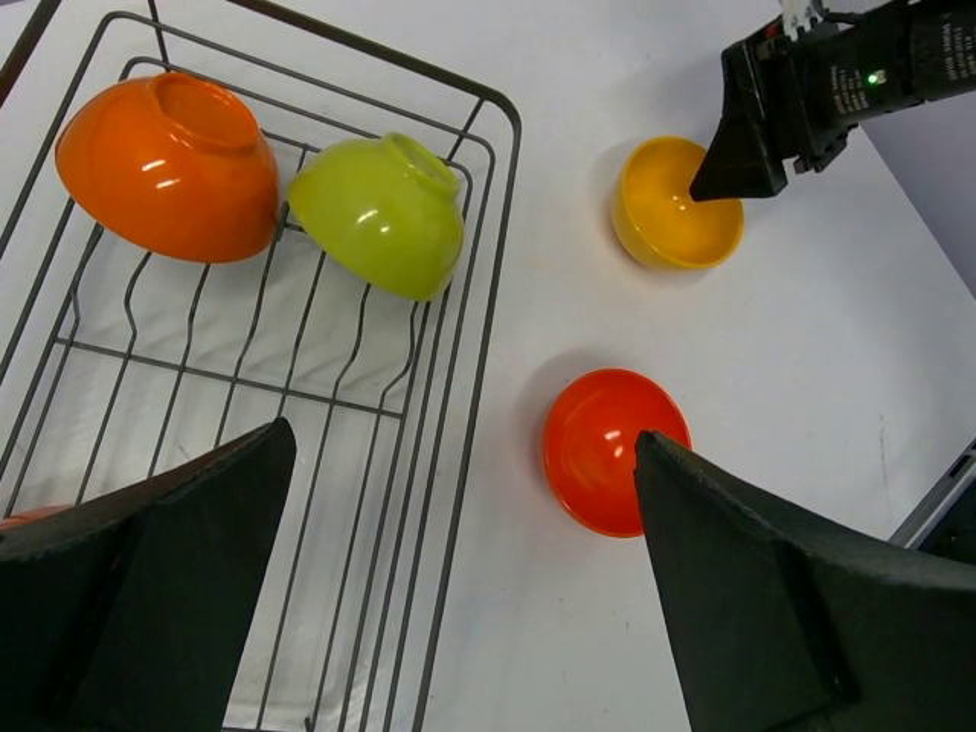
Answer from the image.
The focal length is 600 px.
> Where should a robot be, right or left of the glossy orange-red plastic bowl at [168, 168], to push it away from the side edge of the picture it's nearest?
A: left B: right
A
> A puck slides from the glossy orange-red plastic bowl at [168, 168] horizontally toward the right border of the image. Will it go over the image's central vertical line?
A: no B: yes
B
